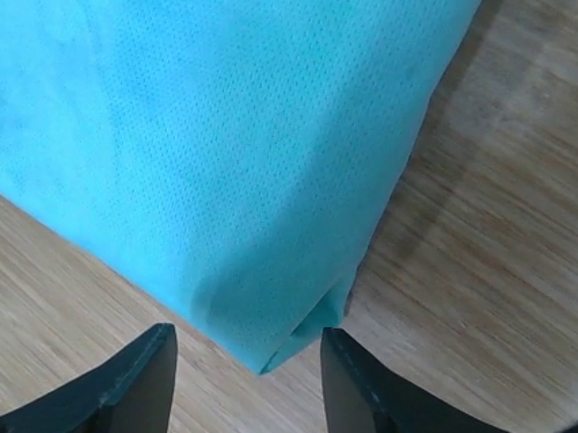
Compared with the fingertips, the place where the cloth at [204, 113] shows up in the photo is higher.
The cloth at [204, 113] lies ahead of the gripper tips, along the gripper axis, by 1.6 inches.
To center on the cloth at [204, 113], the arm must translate left.
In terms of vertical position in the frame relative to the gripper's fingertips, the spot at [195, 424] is further down.
